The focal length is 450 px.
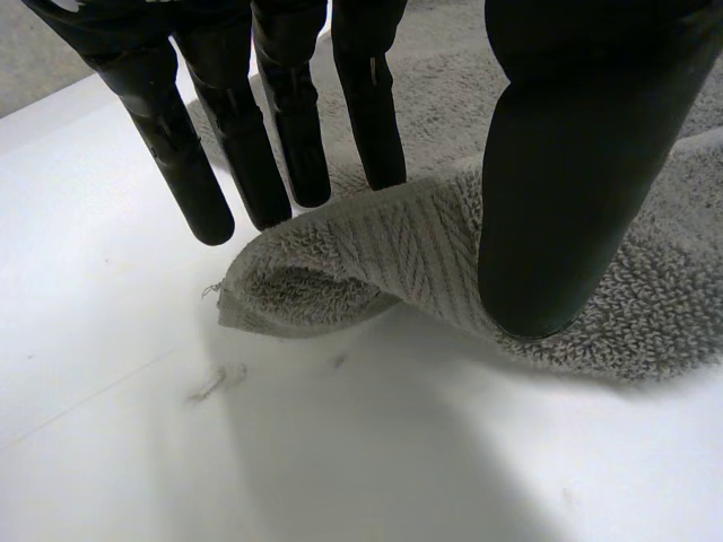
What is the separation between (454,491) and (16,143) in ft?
1.807

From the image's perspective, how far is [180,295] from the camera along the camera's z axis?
21.5 centimetres

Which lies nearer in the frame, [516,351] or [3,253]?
[516,351]

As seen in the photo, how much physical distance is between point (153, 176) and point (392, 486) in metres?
0.271

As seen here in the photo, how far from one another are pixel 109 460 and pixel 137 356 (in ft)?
0.152

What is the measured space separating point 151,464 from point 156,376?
38 millimetres

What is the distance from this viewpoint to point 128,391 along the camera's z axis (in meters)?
0.182

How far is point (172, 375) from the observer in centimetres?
18.1

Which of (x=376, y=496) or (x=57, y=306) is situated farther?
(x=57, y=306)

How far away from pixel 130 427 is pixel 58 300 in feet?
0.376

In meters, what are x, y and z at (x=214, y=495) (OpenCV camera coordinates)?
(-0.048, 0.072, 0.143)

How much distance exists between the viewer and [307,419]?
0.152 meters

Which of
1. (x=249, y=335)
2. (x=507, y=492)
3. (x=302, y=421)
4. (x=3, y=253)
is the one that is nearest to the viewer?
(x=507, y=492)

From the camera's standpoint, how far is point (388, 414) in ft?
0.478

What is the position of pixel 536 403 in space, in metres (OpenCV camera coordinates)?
(0.053, 0.040, 0.136)

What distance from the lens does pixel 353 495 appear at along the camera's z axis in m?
0.132

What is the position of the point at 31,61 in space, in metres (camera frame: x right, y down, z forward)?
(-0.404, -0.260, 0.536)

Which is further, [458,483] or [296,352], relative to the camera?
[296,352]

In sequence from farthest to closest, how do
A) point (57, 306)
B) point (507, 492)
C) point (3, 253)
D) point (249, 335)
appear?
point (3, 253) > point (57, 306) > point (249, 335) > point (507, 492)

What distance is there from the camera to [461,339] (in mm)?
156

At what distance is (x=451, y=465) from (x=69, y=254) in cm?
26.0

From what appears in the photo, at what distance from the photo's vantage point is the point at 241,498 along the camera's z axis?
140 millimetres

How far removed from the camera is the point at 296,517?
13.2 cm
